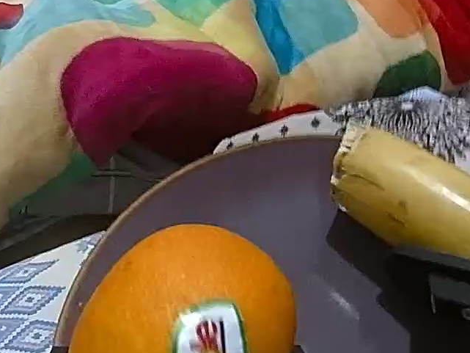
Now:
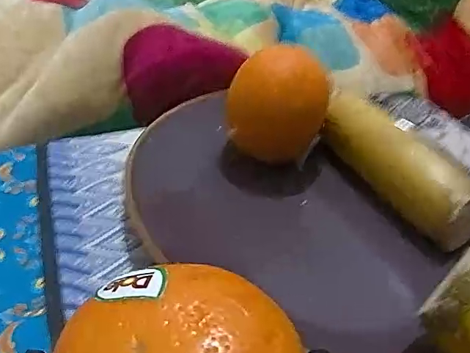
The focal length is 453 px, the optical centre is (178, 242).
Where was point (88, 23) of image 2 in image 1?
[15, 58]
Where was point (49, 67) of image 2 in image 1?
out of view
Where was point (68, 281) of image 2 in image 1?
out of view
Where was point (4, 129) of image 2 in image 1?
out of view
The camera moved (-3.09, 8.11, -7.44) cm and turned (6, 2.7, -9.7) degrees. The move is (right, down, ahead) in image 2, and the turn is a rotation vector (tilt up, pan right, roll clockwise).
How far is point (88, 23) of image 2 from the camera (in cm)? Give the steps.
Same point in image 1: (15, 58)
Lens distortion: too large to triangulate
Estimated depth ≈ 39.2 cm
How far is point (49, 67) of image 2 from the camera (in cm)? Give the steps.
Same point in image 1: out of view, so can't triangulate
Estimated depth ≈ 38.3 cm
